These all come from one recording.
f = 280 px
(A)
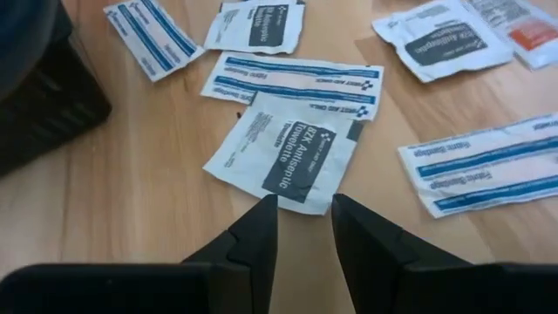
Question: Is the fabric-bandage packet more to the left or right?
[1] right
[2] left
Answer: 1

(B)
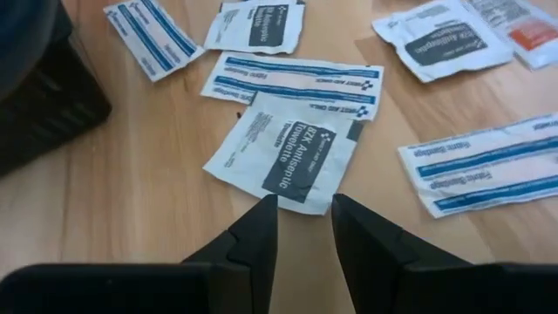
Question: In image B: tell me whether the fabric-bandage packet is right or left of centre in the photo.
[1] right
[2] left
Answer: 1

